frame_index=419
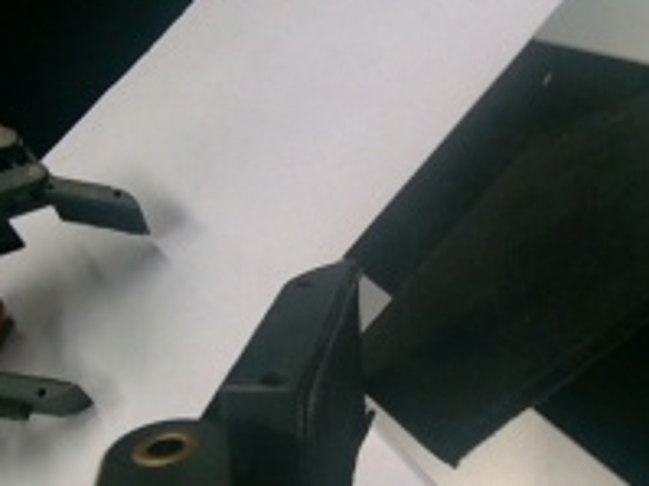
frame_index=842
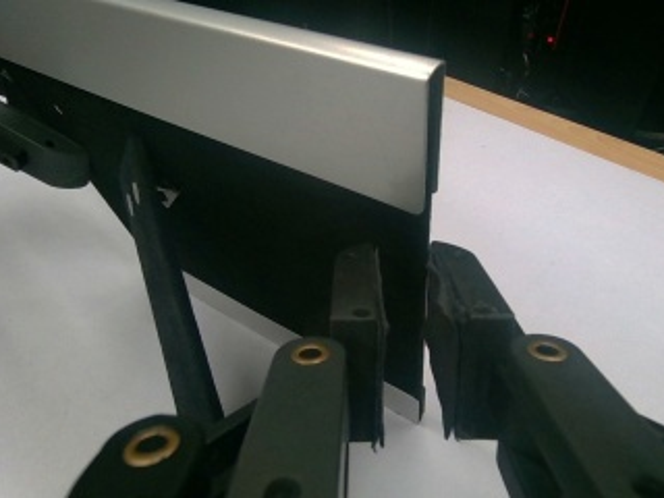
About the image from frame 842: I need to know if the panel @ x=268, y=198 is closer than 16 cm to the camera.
Yes
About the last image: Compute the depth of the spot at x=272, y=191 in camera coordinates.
12 cm
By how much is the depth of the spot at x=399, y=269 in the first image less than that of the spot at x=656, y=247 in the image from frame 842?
5 cm
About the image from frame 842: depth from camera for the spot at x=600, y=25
152 cm
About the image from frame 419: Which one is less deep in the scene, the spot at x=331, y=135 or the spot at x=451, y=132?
The spot at x=451, y=132
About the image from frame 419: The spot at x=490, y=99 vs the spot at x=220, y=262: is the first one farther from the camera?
No
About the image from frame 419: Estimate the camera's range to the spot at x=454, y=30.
29 cm
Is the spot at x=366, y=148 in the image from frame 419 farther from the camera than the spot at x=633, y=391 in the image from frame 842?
Yes
